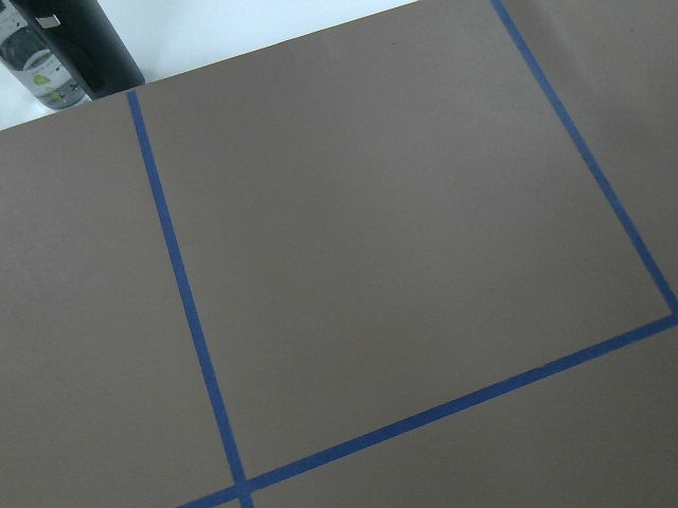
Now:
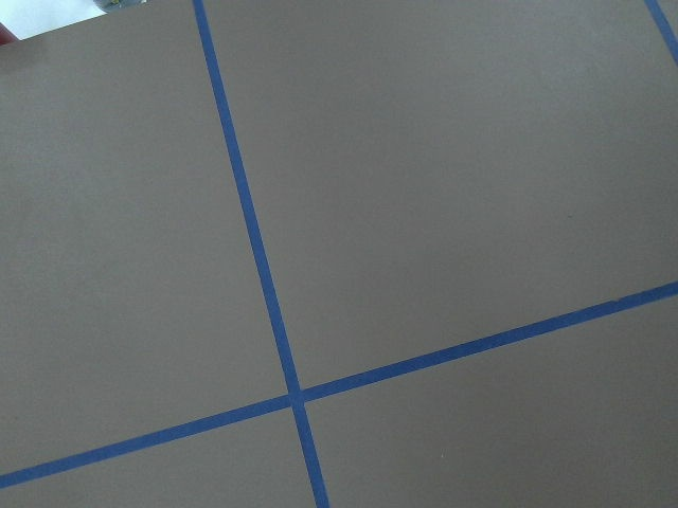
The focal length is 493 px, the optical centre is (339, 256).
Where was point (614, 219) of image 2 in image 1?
[533, 289]
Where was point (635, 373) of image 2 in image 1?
[563, 435]
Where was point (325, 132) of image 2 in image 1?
[261, 221]
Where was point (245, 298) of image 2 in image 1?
[187, 390]
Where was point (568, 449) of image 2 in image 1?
out of view
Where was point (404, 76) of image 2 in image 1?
[332, 165]
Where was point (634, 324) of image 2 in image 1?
[558, 388]
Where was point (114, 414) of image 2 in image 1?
out of view
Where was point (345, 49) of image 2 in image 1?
[276, 142]
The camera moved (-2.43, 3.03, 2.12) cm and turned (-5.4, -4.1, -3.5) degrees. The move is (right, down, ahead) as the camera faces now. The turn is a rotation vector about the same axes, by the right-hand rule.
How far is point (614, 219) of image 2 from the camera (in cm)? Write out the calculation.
Match in image 1: (533, 289)
Lens distortion: small
Without the rotation = (533, 289) rotated by (5.4, 4.1, 3.5) degrees = (573, 256)
Shift in x = 573 − 614 = -41 px
Pixels from centre = 573 − 339 = 234 px
Depth = (focal length × move right − pixels from centre × move ahead) ÷ shift = (493 × (-2.43) − 234 × 2.12) ÷ (-41) = (-1197.99 − 496.08) ÷ (-41) = -1694.07 ÷ (-41) = 41.3 cm
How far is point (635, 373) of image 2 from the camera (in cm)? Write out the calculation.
Match in image 1: (563, 435)
Lens distortion: small
Without the rotation = (563, 435) rotated by (5.4, 4.1, 3.5) degrees = (589, 403)
Shift in x = 589 − 635 = -46 px
Pixels from centre = 589 − 339 = 250 px
Depth = (focal length × move right − pixels from centre × move ahead) ÷ shift = (493 × (-2.43) − 250 × 2.12) ÷ (-46) = (-1197.99 − 530) ÷ (-46) = -1727.99 ÷ (-46) = 37.6 cm
